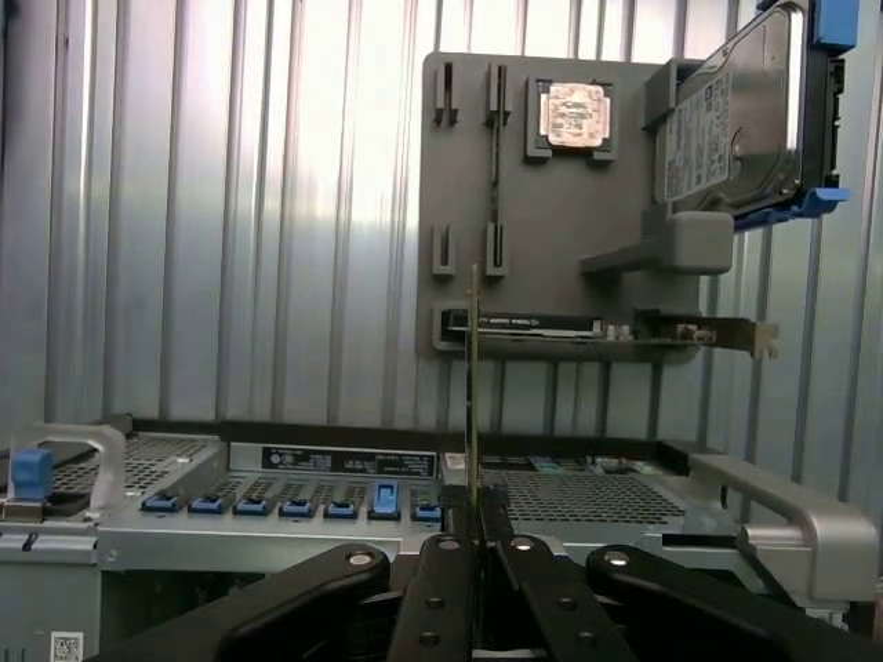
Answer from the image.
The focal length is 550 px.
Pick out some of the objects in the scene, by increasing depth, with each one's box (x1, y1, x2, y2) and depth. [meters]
1. silver hard drive: [655, 1, 810, 217], 0.295 m
2. cpu processor: [526, 79, 615, 161], 0.374 m
3. gray tool holder board: [417, 54, 730, 356], 0.389 m

